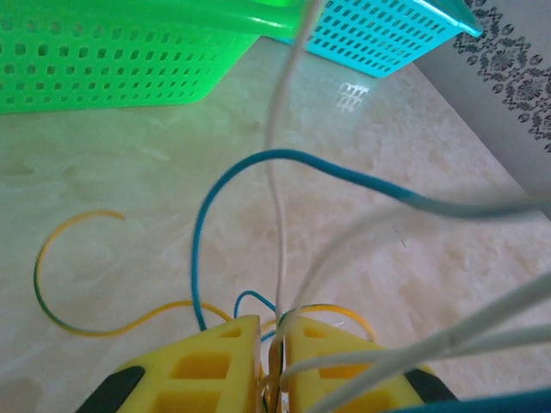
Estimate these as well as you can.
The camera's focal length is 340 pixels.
Suppose you stand behind the camera facing the same way. Which shoulder, left or right, is the teal basket at (x=374, y=36) farther from?
=> Left.
Is the teal basket at (x=374, y=36) more or less of a hazard to an arm working on the left side of the view than to one on the right?
=> Less.
Sliding the green basket at (x=77, y=53) straight sideways out of the frame, which way is the longer trip, left or right?
=> Right.
